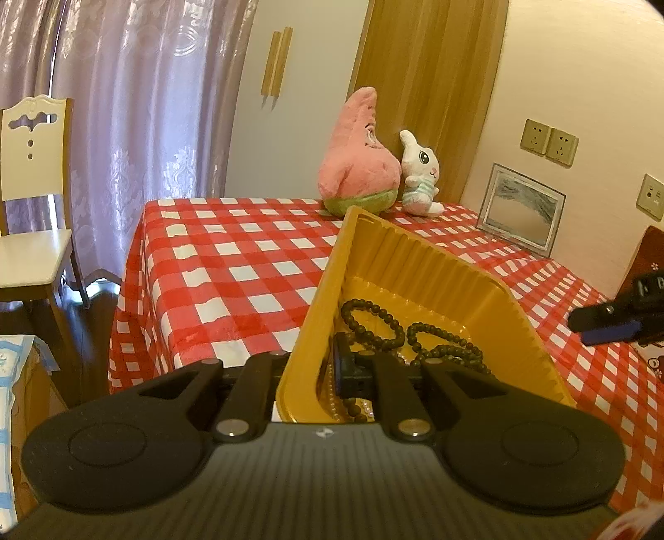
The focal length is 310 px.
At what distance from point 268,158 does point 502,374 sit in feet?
2.75

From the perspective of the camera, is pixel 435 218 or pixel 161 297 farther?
pixel 435 218

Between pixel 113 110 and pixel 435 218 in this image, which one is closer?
pixel 435 218

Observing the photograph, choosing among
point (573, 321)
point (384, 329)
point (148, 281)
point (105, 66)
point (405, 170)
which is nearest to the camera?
point (573, 321)

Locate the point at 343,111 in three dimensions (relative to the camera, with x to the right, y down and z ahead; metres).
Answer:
(0.035, -0.276, 0.517)

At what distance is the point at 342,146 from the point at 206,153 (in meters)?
0.94

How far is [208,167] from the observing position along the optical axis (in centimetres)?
125.6

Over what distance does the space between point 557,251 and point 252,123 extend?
1036 millimetres

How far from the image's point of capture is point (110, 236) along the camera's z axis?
1.14m

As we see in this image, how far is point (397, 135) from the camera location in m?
0.65

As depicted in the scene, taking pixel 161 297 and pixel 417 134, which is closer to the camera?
pixel 161 297

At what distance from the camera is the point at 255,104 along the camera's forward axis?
94.6 cm

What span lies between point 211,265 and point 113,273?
127.3 centimetres

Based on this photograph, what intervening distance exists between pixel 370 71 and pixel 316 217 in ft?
1.05

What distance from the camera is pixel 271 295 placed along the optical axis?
304 millimetres

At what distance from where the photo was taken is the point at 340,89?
1.861 ft

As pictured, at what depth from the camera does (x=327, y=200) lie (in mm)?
539

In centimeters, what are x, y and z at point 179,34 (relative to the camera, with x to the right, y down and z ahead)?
(-58.1, -91.4, 87.8)

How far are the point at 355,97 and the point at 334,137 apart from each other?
0.282ft

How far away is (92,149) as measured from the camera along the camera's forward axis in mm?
919

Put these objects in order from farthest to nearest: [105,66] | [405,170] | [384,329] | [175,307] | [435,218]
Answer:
[105,66]
[435,218]
[405,170]
[384,329]
[175,307]

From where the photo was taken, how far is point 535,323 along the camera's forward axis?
36.8 cm

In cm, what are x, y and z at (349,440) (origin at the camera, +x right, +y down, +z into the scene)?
(0.5, 3.6, 5.6)
